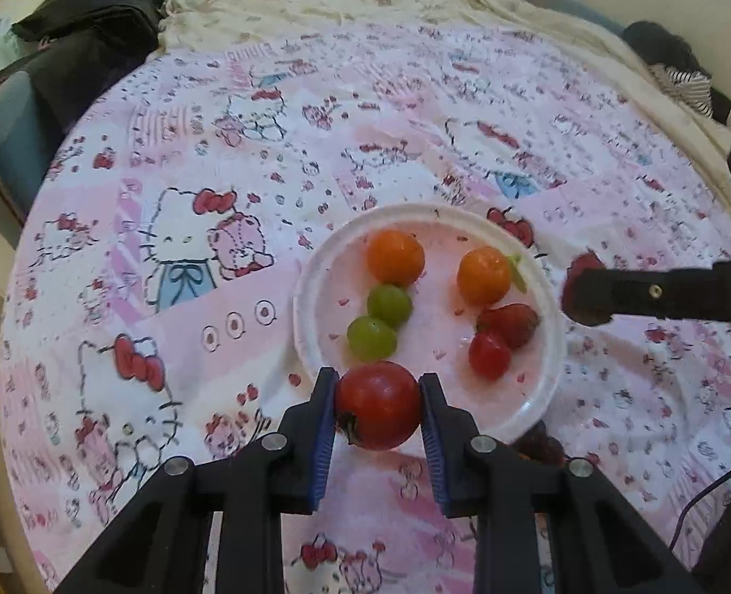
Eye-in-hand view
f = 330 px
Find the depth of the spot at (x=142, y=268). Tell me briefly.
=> Along the camera's viewing axis, the spot at (x=142, y=268) is 0.220 m out.
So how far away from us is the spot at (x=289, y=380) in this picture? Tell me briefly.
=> The range from the camera to the spot at (x=289, y=380) is 0.200 m.
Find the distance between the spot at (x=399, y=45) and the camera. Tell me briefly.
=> From the lens, the spot at (x=399, y=45) is about 0.483 m away.
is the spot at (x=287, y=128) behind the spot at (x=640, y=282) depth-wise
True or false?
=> true
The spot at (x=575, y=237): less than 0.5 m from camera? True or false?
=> true
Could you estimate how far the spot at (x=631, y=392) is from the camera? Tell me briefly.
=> Along the camera's viewing axis, the spot at (x=631, y=392) is 0.199 m out.
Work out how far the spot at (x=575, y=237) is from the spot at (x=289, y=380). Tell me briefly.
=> Measured point to point, the spot at (x=575, y=237) and the spot at (x=289, y=380) are 0.286 m apart.
